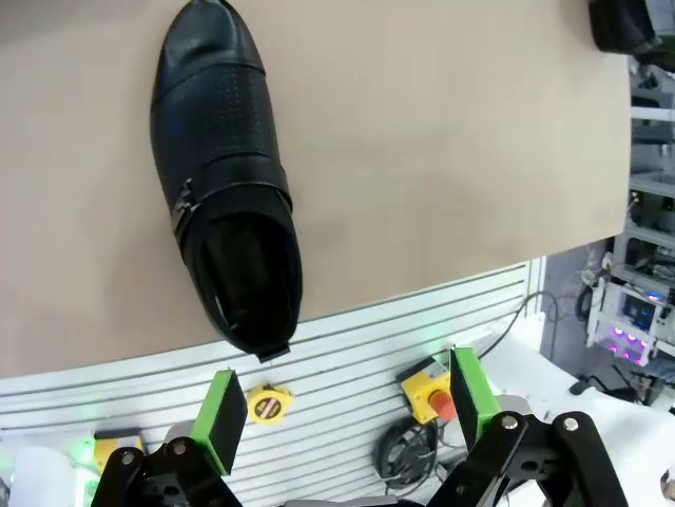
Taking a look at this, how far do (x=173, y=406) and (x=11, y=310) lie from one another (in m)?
0.288

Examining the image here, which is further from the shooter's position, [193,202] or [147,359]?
[147,359]

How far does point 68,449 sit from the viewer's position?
43.1cm

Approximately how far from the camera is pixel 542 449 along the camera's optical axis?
0.088 meters

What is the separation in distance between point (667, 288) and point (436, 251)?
225.3 centimetres

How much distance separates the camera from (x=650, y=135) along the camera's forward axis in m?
1.629

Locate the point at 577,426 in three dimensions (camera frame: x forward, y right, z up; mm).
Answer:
(88, 69, -48)

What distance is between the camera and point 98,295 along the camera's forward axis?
285 mm

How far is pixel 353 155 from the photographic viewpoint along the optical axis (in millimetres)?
335

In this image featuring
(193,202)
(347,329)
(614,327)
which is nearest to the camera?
(193,202)

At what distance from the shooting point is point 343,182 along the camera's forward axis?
1.111 feet

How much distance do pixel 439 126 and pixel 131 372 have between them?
48.0 centimetres

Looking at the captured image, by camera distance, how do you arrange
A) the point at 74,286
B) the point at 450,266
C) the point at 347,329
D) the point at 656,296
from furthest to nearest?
the point at 656,296 > the point at 347,329 > the point at 450,266 > the point at 74,286

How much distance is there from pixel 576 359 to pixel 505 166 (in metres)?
2.532

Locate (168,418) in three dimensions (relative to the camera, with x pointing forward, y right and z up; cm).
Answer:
(48.6, -24.4, -22.9)

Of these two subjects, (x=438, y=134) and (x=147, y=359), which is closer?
(x=438, y=134)

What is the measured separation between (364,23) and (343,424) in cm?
57.1

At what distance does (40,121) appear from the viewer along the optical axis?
228 millimetres

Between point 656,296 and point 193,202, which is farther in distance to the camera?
point 656,296

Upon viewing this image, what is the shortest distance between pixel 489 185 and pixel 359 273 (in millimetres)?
180

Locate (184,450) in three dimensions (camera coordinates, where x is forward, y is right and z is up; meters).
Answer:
(0.095, -0.044, -0.054)

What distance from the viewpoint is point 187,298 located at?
0.316m

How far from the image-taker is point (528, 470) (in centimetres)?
9.0
